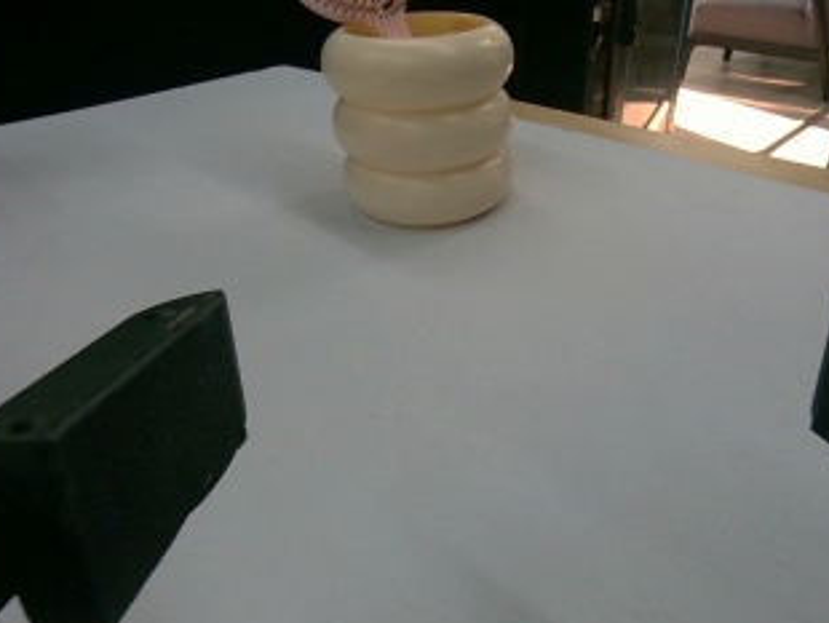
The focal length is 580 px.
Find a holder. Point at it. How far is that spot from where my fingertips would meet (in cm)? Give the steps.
Where the fingertips would meet: at (531, 354), depth ≈ 11.2 cm
Holder: at (421, 121), depth ≈ 29.6 cm
Ahead = object depth − fingertip depth = 29.6 − 11.2 = 18.4 cm
Right of the fingertips ≈ -4.2 cm
Down from the fingertips ≈ -10.8 cm
Total distance = √(ahead² + right² + down²) = √(18.4² + (-4.2)² + (-10.8)²) = 21.7 cm
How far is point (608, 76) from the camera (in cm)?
156.8
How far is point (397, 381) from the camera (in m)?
0.227
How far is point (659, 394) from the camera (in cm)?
21.6
